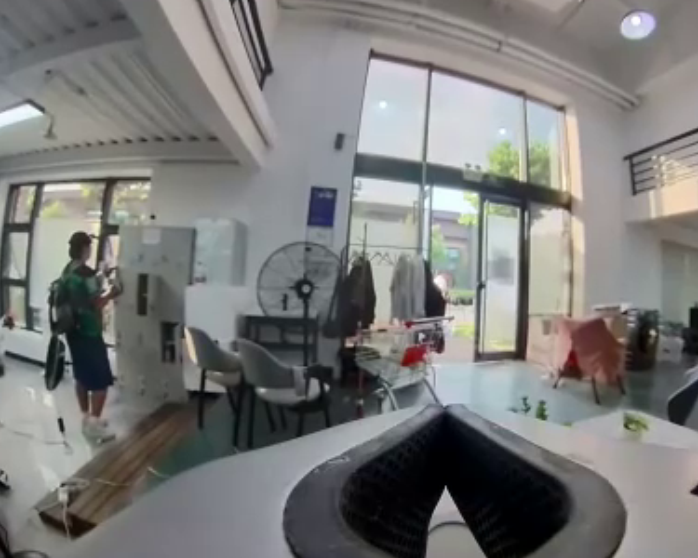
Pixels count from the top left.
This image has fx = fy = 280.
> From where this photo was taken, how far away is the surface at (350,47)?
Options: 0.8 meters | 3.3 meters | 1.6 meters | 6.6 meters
3.3 meters
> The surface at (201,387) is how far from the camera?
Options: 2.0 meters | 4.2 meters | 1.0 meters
2.0 meters
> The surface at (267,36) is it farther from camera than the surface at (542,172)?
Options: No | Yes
No
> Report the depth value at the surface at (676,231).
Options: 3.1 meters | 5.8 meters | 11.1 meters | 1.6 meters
3.1 meters
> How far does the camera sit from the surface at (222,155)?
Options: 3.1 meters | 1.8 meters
3.1 meters
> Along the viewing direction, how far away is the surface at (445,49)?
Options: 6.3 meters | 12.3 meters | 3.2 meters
3.2 meters
